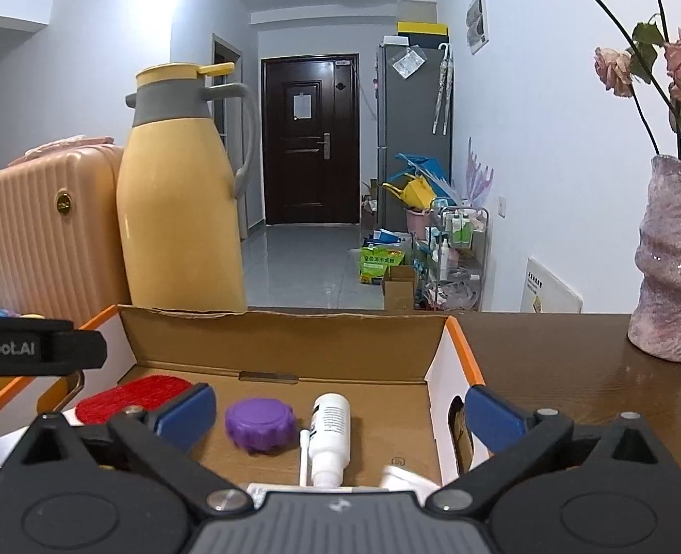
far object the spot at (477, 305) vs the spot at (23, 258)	The spot at (477, 305).
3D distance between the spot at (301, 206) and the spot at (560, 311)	13 feet.
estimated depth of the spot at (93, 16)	7 feet.
